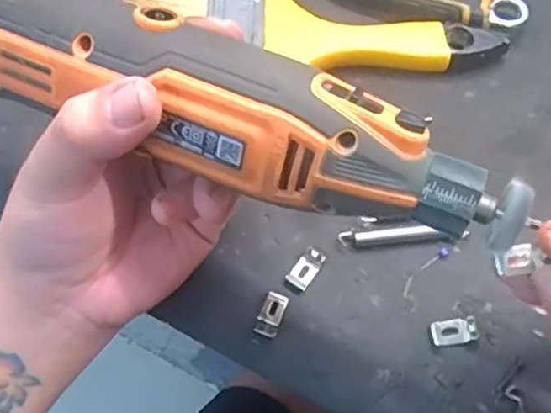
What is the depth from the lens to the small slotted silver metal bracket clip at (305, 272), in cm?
30.3
